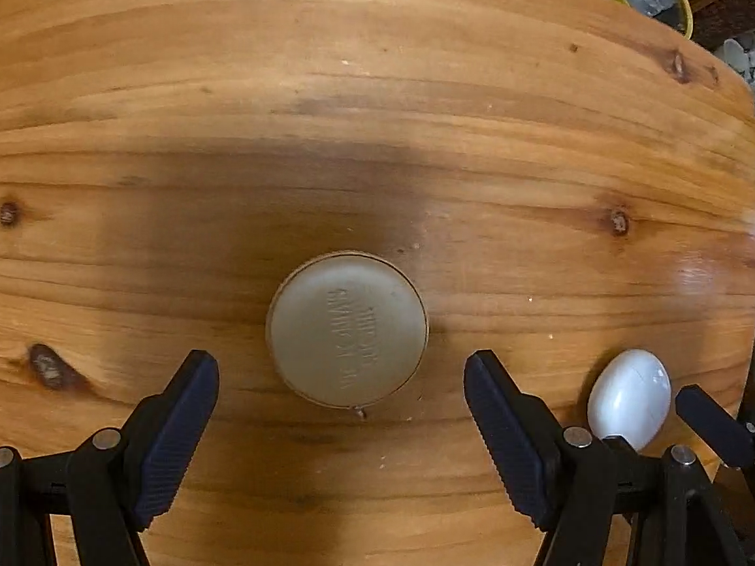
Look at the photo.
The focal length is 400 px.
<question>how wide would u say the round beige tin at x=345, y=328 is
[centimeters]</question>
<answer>5.2 centimeters</answer>
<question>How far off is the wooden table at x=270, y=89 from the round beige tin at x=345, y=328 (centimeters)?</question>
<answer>8.8 centimeters</answer>
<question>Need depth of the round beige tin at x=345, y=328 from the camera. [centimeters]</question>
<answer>12.4 centimeters</answer>
